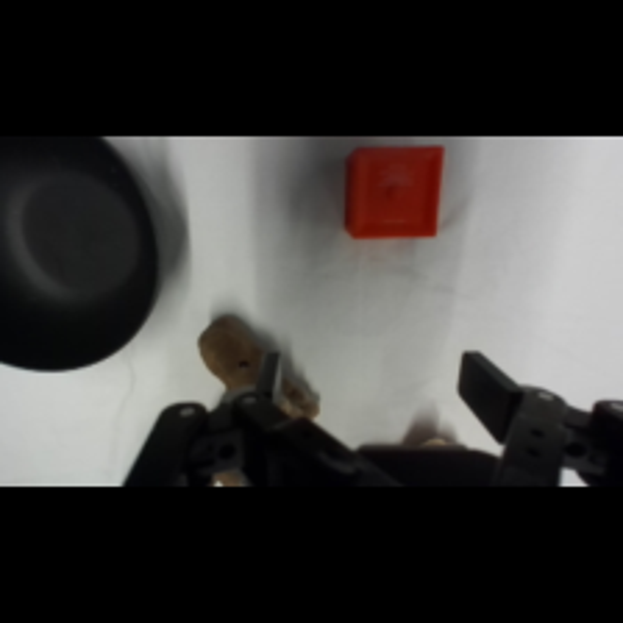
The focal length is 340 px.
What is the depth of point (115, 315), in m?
0.27
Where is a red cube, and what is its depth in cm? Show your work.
Position in the image: (393, 193)
Opposite edges: (349, 193), (438, 193)
Span in the image = 438 - 349 = 89 px
Actual span ≈ 5.8 cm
Depth = focal length · actual span / span in the image = 340 · 5.8 / 89 = 22.2 cm
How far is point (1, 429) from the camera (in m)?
0.32
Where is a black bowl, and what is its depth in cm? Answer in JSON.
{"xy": [79, 257], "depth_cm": 27.2}
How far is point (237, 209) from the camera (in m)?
0.26
